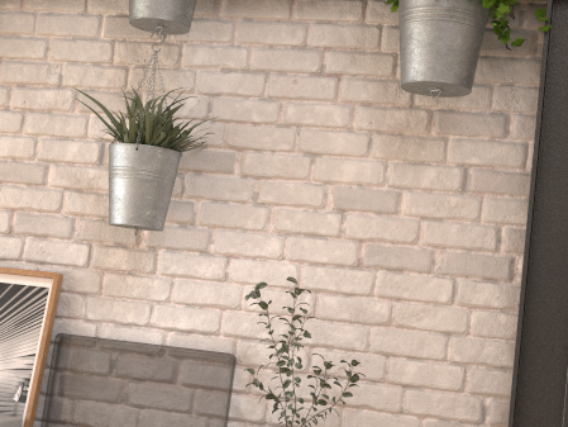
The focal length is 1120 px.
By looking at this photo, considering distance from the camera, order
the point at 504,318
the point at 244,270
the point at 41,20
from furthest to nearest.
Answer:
1. the point at 41,20
2. the point at 244,270
3. the point at 504,318

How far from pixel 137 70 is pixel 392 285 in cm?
93

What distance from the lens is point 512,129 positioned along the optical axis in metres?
2.83

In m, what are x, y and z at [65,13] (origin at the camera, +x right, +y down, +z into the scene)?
(-0.62, -0.57, 3.18)

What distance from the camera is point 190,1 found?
9.45 ft

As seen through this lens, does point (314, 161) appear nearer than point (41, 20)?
Yes

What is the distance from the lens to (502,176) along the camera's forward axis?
2822mm

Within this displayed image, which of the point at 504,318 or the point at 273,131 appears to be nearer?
the point at 504,318

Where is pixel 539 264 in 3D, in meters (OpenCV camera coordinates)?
(0.62, 0.12, 2.74)

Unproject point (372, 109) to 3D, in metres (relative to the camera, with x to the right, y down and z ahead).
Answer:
(0.23, -0.27, 2.93)

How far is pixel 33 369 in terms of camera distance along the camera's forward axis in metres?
3.00

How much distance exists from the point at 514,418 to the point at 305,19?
46.0 inches

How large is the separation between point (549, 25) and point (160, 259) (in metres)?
1.18

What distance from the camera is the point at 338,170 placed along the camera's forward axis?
293cm

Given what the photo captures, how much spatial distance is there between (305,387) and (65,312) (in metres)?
0.71

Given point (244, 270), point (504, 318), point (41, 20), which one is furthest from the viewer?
point (41, 20)

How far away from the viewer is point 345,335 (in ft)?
9.43

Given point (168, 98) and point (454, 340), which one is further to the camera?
point (168, 98)

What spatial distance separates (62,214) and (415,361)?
41.7 inches

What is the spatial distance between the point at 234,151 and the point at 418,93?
53 centimetres

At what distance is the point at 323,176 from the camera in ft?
9.64

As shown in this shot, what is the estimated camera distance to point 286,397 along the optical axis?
2.74m

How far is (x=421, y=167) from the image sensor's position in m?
2.88
